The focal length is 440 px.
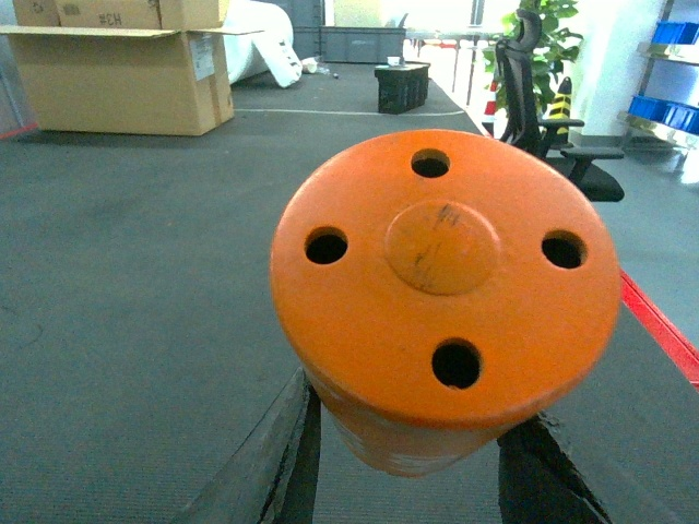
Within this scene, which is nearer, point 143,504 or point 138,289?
point 143,504

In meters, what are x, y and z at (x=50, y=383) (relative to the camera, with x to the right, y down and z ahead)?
(-0.273, 0.100, 0.389)

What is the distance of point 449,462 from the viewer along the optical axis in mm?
91

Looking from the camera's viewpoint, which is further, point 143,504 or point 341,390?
point 143,504

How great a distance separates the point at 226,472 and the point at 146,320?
1.481ft

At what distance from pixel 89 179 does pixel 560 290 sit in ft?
3.239

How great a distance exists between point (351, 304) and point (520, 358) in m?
0.026

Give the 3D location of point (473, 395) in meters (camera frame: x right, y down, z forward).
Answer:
(0.017, 0.018, 0.062)

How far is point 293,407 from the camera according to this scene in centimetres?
8.1

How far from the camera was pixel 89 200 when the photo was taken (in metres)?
0.767

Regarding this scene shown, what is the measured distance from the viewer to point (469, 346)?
0.209 feet

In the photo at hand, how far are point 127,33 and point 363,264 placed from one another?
115.5cm

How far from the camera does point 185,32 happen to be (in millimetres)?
1021

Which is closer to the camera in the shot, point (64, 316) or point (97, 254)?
point (64, 316)

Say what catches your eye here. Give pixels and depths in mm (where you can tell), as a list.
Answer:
- office chair (519, 96): 1839 mm
- shelf (652, 126)
- orange cap (442, 289): 63 mm
- plant (552, 33)

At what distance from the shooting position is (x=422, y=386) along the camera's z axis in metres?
0.062

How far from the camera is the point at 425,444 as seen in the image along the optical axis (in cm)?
7.5

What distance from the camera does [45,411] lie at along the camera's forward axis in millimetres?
364
